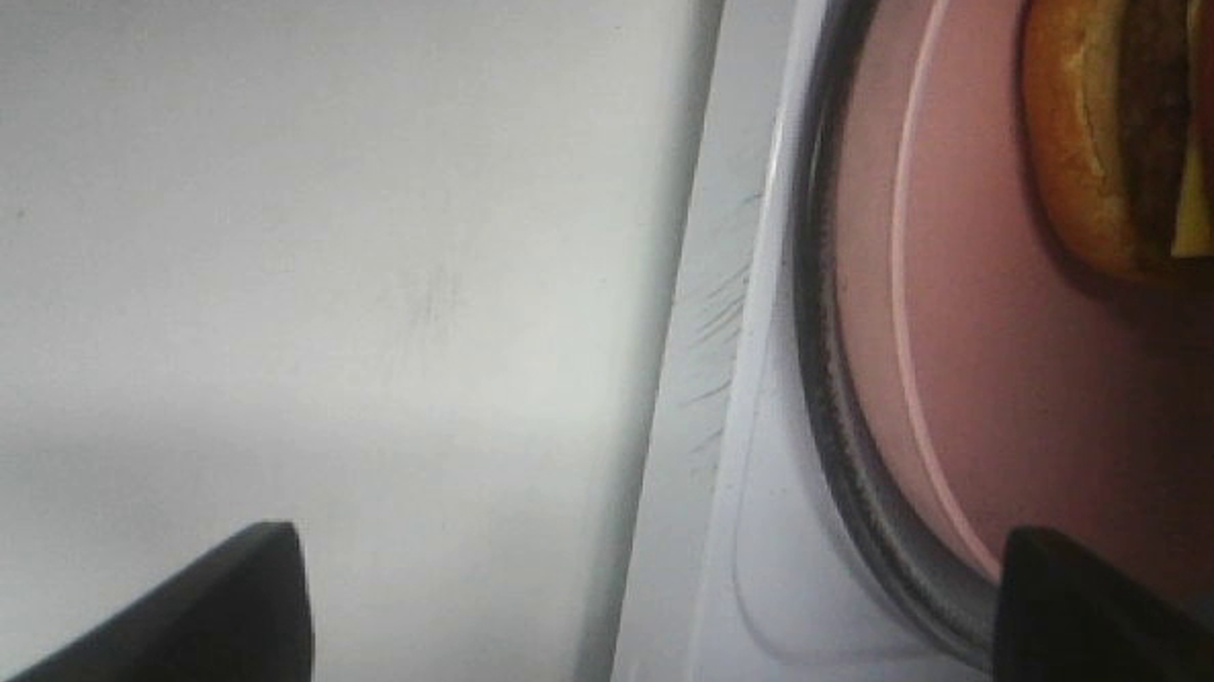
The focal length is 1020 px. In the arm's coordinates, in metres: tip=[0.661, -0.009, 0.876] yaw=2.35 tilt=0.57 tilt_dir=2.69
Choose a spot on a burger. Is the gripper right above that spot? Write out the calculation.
Burger: pixel (1167, 23)
Where the gripper would land: (346, 384)
Error right in the image ≈ 0.157 m
Error up in the image ≈ 0.079 m
Image right, in the arm's axes = (cos(yaw), sin(yaw)) = (cos(2.35), sin(2.35)) = (-0.703, 0.711)
Image up, in the arm's axes = (-sin(yaw), cos(yaw)) = (-0.711, -0.703)
Move = error right × image right + error up × image up = 0.157 × (-0.703, 0.711) + 0.079 × (-0.711, -0.703) = (-0.167, 0.056) m
Target = tip + move = (0.661, -0.009) + (-0.167, 0.056) = (0.494, 0.047) m
Distance to move = √((-0.167)² + 0.056²) = 0.176 m
Lined up (within 0.02 m)? 0.176 ≥ 0.02, so no
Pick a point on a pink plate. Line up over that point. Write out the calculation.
Pink plate: pixel (1034, 390)
Where the gripper would land: (346, 384)
Error right in the image ≈ 0.166 m
Error up in the image ≈ -0.010 m
Image right, in the arm's axes = (cos(yaw), sin(yaw)) = (cos(2.35), sin(2.35)) = (-0.703, 0.711)
Image up, in the arm's axes = (-sin(yaw), cos(yaw)) = (-0.711, -0.703)
Move = error right × image right + error up × image up = 0.166 × (-0.703, 0.711) + (-0.010) × (-0.711, -0.703) = (-0.110, 0.125) m
Target = tip + move = (0.661, -0.009) + (-0.110, 0.125) = (0.551, 0.116) m
Distance to move = √((-0.110)² + 0.125²) = 0.167 m
Lined up already (within 0.02 m)? 0.167 ≥ 0.02, so no
